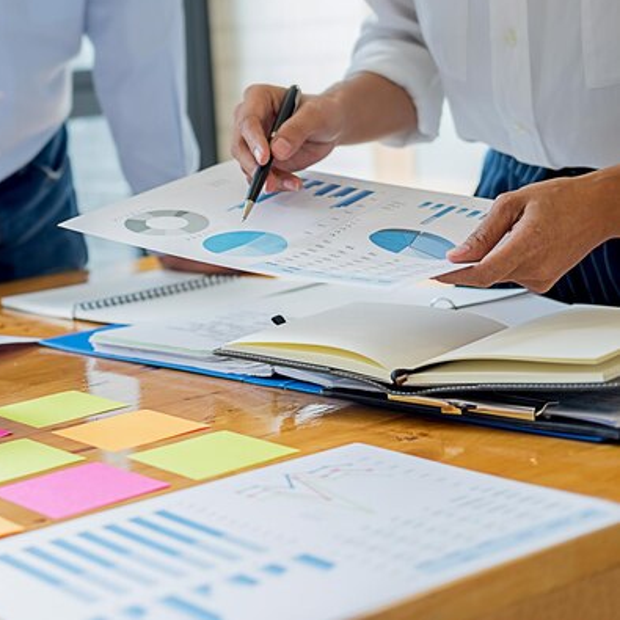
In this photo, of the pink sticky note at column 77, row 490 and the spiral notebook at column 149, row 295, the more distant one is the spiral notebook.
